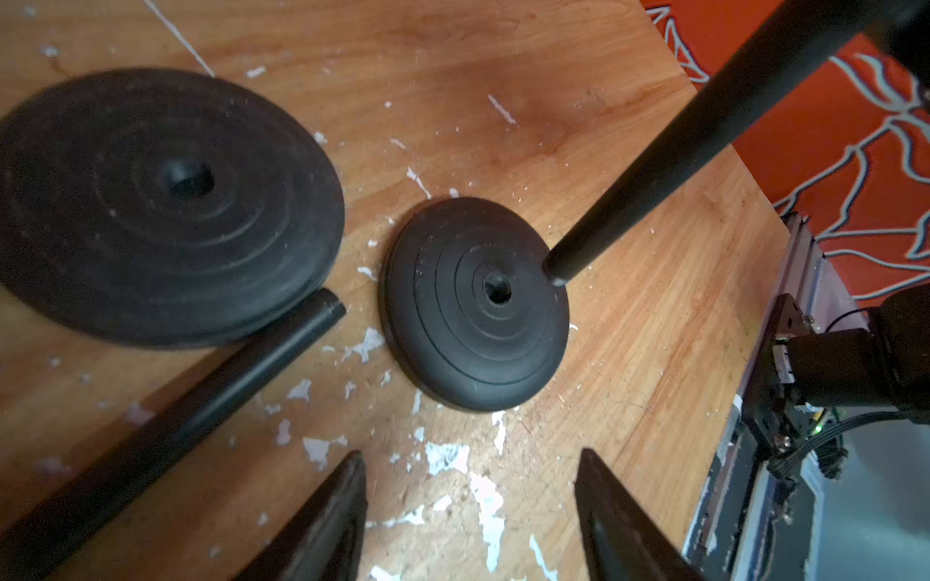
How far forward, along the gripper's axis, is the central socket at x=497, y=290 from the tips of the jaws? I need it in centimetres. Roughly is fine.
10 centimetres
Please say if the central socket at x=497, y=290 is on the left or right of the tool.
right
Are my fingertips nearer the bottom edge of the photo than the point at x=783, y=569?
no
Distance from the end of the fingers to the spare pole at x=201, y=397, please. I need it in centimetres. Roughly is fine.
9 centimetres
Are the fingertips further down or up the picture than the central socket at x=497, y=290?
down
